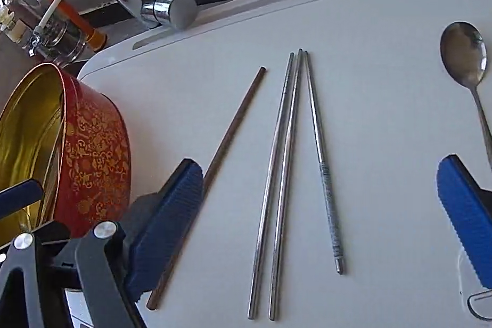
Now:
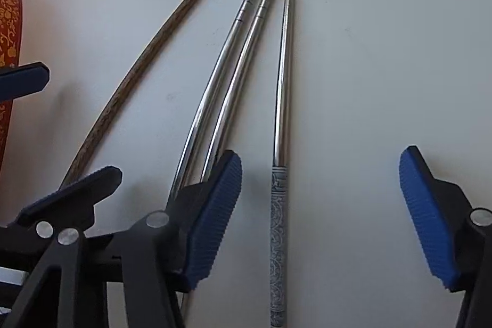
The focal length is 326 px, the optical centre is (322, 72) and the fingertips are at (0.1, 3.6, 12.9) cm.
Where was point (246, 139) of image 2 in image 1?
[302, 163]
